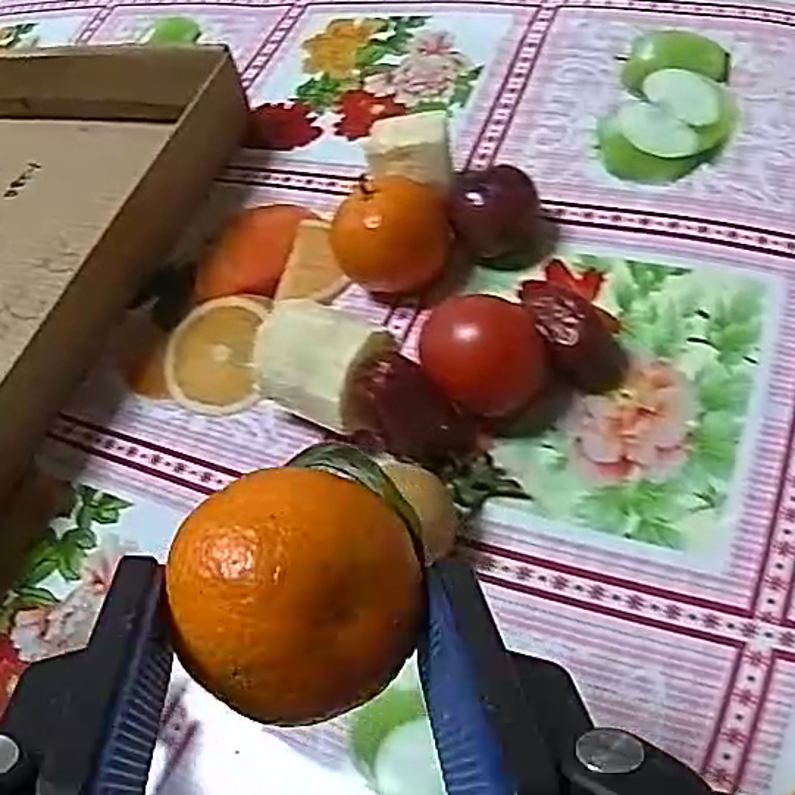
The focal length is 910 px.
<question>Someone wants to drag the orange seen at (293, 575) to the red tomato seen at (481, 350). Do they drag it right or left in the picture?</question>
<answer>right</answer>
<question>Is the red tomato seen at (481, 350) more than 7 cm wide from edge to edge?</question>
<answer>No</answer>
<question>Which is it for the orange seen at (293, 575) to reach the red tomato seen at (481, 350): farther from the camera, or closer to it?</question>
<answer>farther</answer>
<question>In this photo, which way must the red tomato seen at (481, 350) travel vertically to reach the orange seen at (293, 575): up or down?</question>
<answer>down</answer>
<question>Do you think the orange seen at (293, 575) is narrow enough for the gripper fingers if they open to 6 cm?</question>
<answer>Yes</answer>
